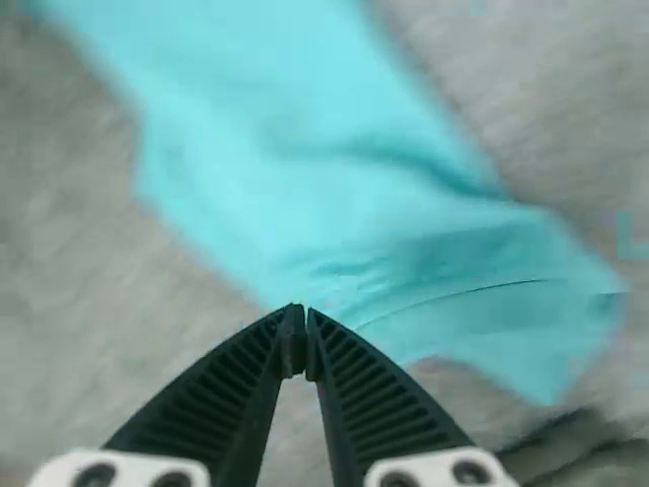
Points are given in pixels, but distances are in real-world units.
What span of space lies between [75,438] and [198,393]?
193 millimetres

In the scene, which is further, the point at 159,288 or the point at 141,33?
the point at 159,288

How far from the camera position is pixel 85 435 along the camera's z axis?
0.778ft

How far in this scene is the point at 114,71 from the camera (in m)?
0.181

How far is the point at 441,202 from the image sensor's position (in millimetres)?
206

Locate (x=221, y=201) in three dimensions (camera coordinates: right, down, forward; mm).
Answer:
(-49, -19, 199)

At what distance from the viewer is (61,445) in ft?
0.784

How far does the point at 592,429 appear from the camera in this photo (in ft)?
0.784

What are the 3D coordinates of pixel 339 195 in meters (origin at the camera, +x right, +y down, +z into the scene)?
(0.002, -0.022, 0.202)

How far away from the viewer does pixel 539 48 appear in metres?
0.190

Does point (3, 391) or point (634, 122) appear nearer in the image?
point (634, 122)

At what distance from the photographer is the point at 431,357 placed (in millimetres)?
231

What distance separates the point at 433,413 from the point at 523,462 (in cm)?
19.0

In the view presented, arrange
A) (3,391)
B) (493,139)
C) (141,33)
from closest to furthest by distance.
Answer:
(141,33) → (493,139) → (3,391)

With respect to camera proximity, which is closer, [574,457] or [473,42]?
[473,42]

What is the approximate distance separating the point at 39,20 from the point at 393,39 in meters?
0.138

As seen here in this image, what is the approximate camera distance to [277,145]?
0.636ft

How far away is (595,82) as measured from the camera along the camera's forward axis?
19.5cm

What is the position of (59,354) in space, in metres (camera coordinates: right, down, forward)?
(-0.132, 0.053, 0.220)

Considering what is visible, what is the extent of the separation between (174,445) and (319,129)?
14.2cm

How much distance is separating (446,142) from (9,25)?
18.0 cm

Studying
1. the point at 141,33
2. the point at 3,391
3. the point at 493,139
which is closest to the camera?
the point at 141,33

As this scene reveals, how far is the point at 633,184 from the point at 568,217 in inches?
1.27
